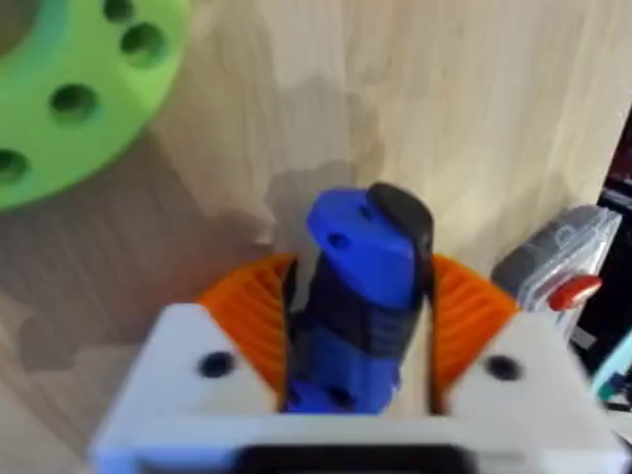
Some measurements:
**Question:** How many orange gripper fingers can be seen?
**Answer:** There are two orange gripper fingers.

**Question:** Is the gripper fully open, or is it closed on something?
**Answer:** Closed on something

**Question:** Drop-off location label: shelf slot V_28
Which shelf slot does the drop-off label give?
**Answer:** The label gives shelf slot V_28.

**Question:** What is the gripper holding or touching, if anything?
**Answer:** A blue and black object

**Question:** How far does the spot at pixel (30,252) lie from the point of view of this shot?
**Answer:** ~13 cm

